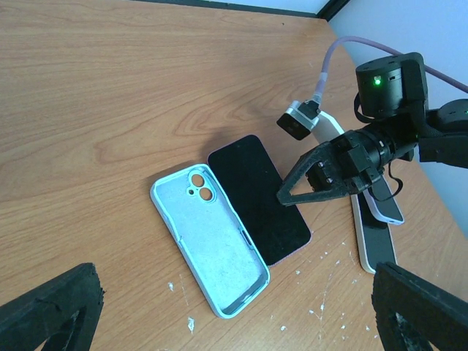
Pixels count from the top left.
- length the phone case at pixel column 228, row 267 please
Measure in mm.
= 152
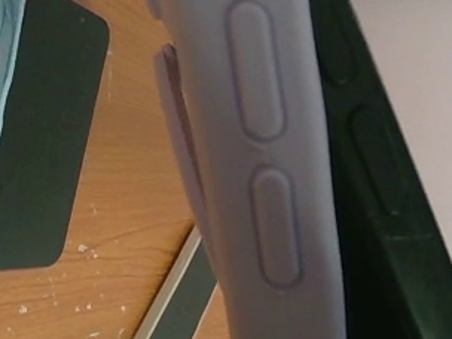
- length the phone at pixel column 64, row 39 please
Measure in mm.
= 144
